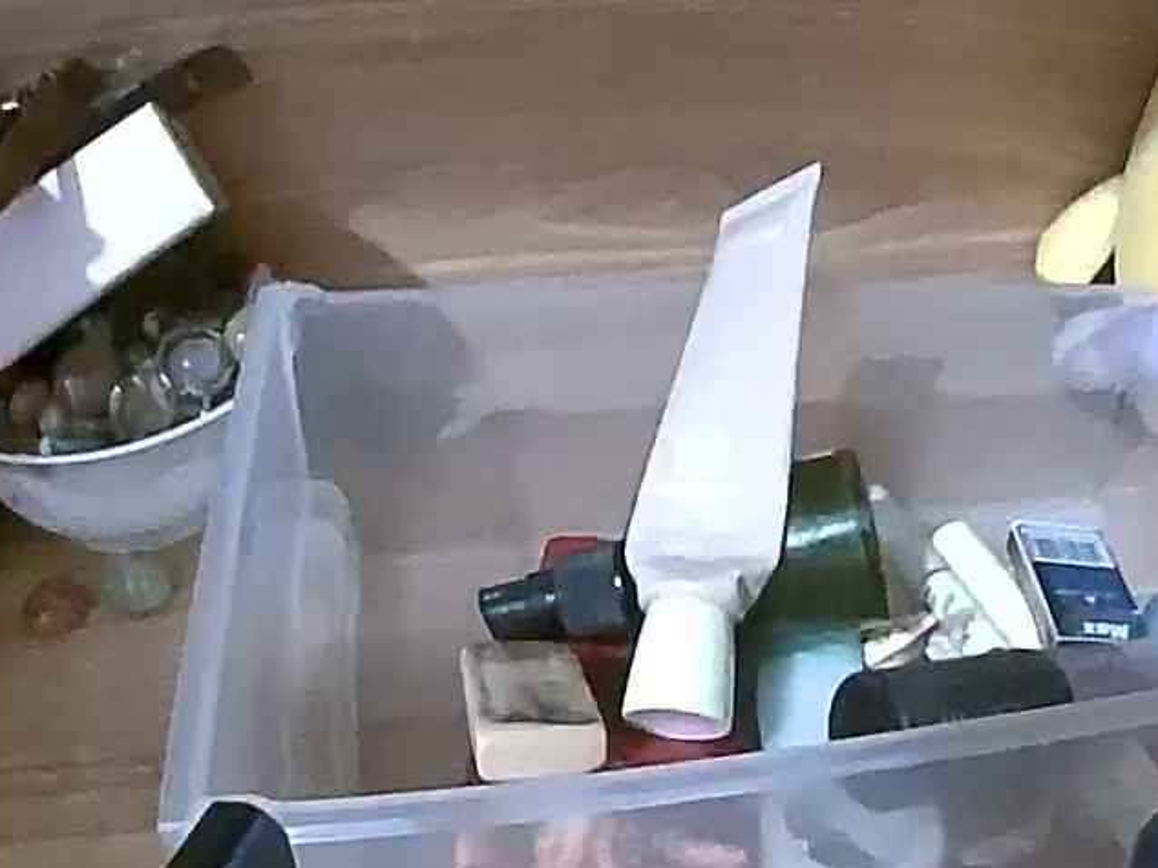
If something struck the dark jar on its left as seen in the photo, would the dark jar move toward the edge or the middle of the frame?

The edge.

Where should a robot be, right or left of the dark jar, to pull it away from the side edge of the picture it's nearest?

Left.

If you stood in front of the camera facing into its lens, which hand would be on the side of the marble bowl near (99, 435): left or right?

Right.

